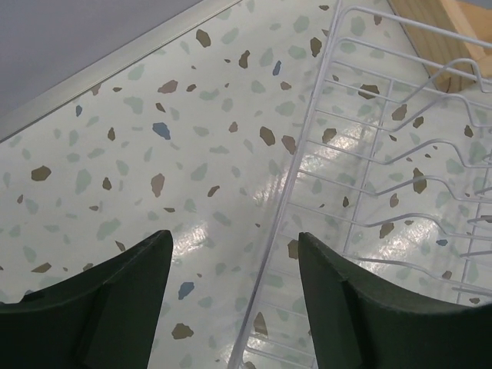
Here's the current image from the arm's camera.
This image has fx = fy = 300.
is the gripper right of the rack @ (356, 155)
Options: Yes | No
No

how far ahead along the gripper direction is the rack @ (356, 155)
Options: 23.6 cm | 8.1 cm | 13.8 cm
13.8 cm

